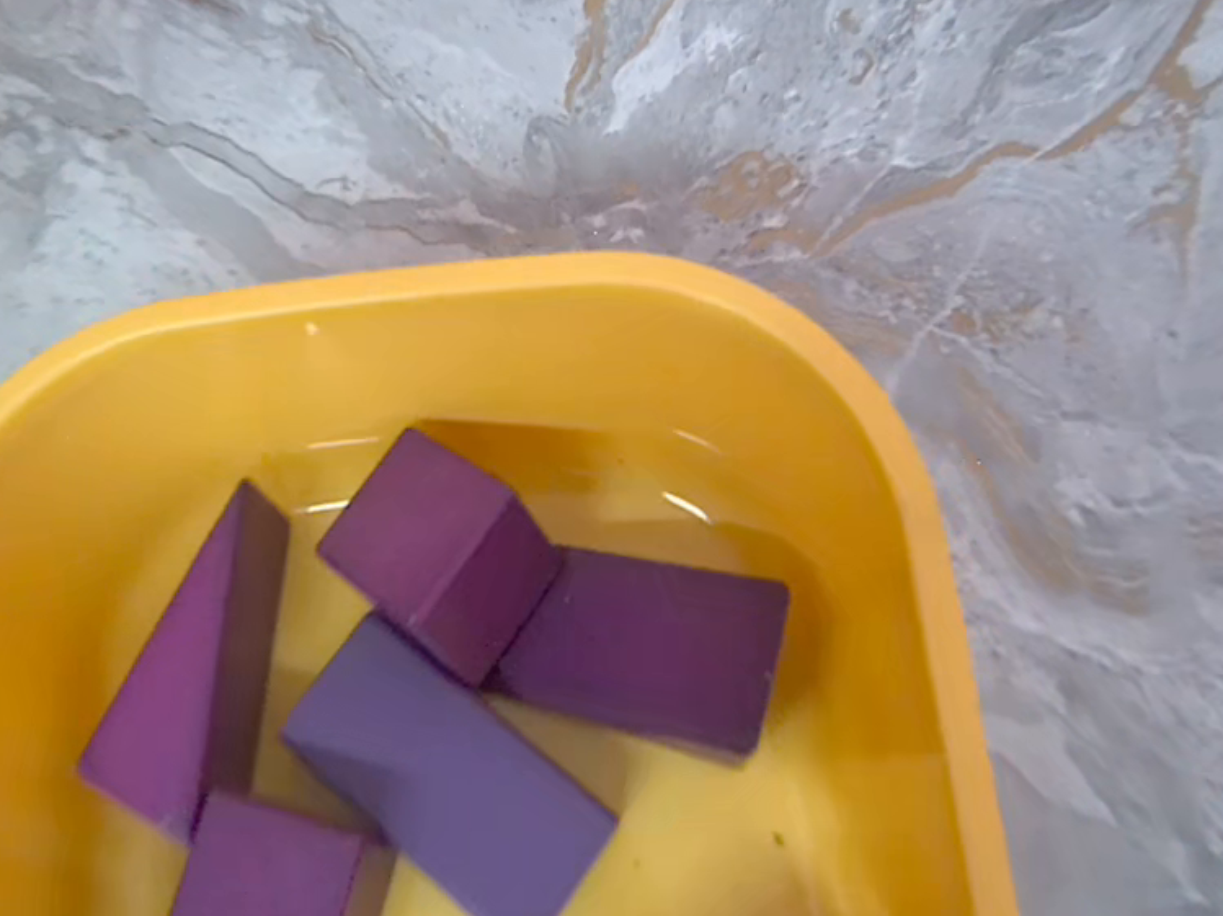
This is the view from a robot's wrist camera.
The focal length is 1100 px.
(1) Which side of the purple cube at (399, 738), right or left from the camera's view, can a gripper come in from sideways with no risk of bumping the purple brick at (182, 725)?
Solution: right
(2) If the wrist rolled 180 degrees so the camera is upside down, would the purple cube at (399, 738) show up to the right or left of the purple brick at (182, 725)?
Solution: left
